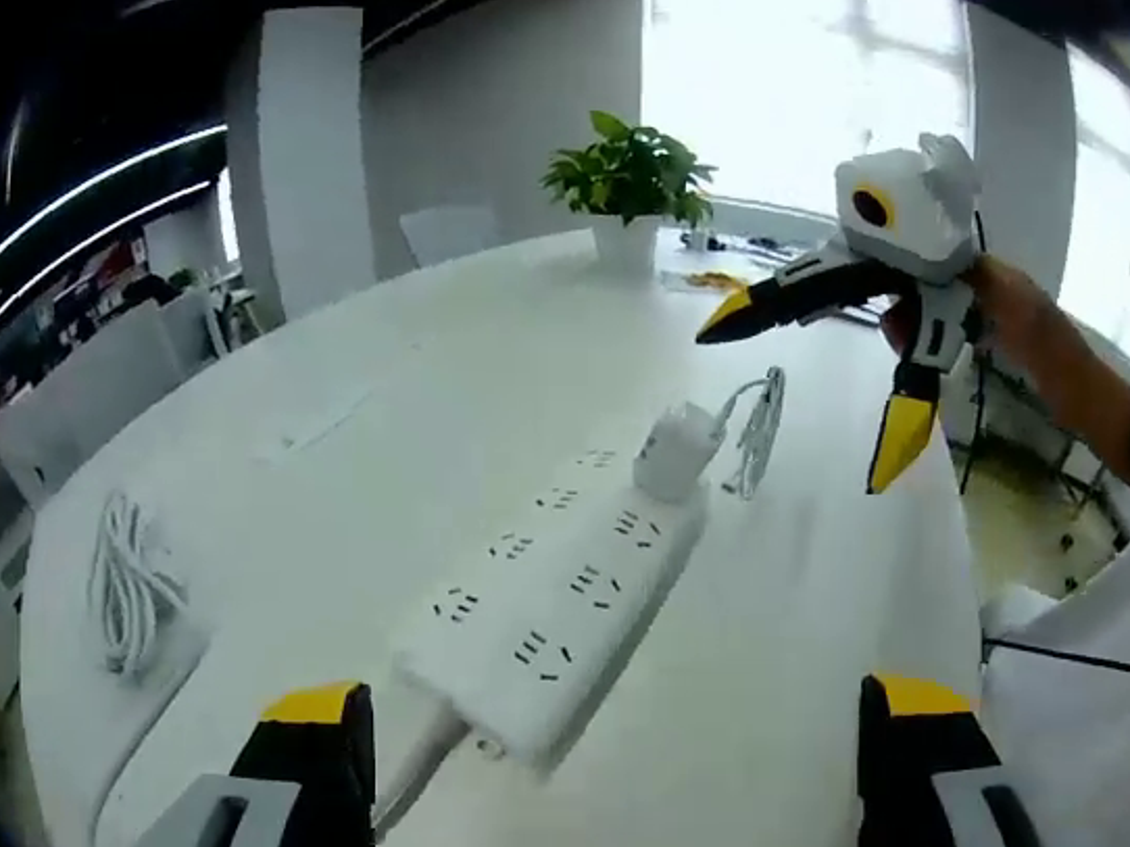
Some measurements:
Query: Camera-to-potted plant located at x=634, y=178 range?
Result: 69.9 cm
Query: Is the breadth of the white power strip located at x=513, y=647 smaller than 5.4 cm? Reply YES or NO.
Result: NO
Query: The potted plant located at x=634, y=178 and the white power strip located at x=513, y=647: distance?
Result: 83.9 cm
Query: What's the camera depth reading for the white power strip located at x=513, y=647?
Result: 17.5 cm
